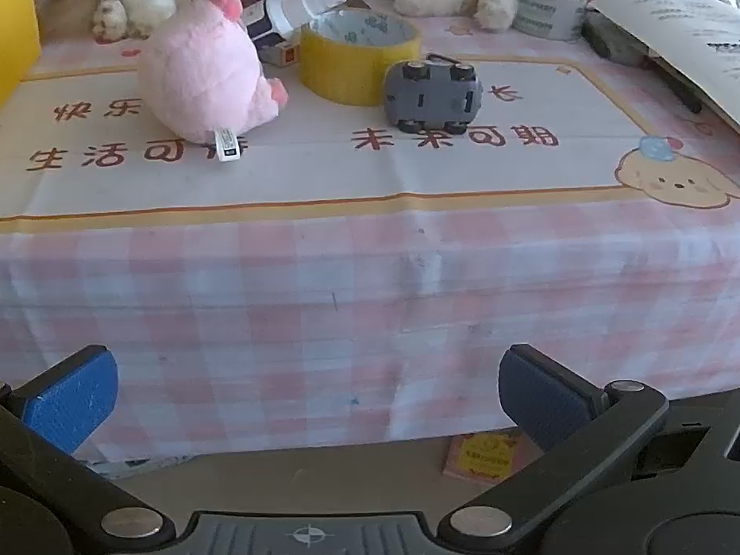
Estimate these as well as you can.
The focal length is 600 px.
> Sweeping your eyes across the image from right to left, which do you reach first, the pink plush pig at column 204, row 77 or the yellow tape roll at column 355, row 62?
the yellow tape roll
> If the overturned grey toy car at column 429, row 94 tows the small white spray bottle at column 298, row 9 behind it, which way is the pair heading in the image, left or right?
right
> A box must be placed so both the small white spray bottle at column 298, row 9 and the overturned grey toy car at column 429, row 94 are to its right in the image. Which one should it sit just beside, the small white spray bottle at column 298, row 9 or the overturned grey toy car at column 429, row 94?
the small white spray bottle
